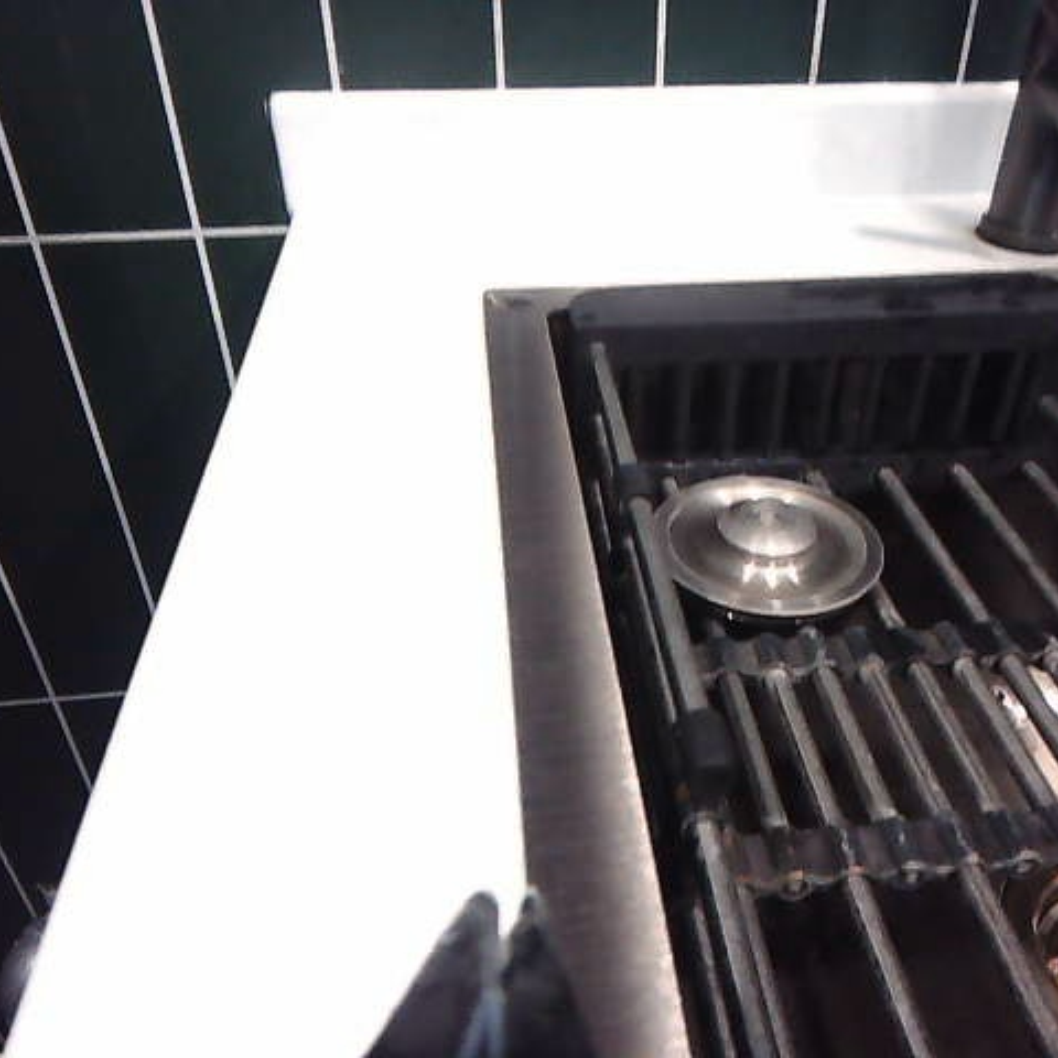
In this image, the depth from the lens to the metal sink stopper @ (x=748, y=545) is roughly 14.1 inches.
